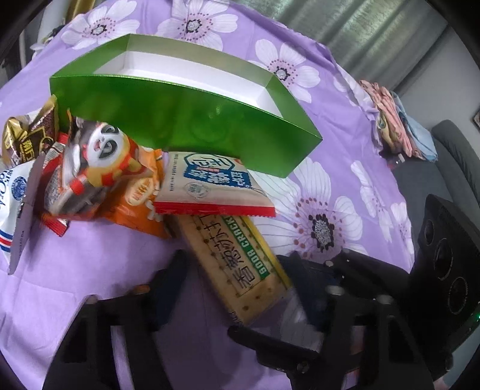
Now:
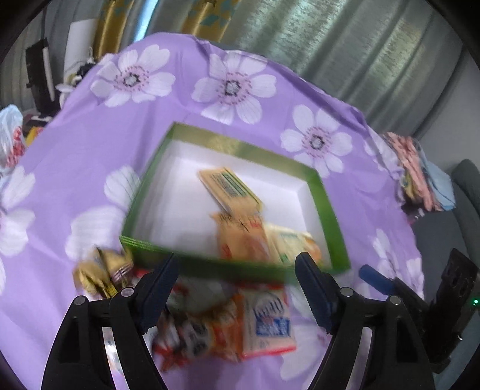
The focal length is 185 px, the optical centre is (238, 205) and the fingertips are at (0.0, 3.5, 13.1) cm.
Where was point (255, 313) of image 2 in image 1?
[186, 161]
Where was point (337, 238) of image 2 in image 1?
[300, 117]
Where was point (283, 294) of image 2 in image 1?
[235, 159]
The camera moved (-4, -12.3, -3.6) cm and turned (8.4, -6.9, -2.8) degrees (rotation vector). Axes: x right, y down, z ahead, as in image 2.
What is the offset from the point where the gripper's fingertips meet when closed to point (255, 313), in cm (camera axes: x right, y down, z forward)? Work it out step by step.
In image 1: (186, 161)
Lens distortion: too large to triangulate
Depth by eye ≈ 18.1 cm
Right of the camera ≈ 1.9 cm
Down from the camera ≈ 12.1 cm
From the fingertips = (right, down, depth) - fingertips = (1.9, 12.1, 18.1) - (0.0, 3.5, 13.1) = (1.9, 8.6, 5.0) cm
Between the fingers? no
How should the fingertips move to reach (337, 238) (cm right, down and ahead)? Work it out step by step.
In image 1: (300, 117)
Lens distortion: too large to triangulate
Depth by eye ≈ 24.0 cm
Right of the camera ≈ 14.5 cm
Down from the camera ≈ 4.9 cm
From the fingertips = (right, down, depth) - fingertips = (14.5, 4.9, 24.0) - (0.0, 3.5, 13.1) = (14.5, 1.4, 10.9) cm
Between the fingers? no
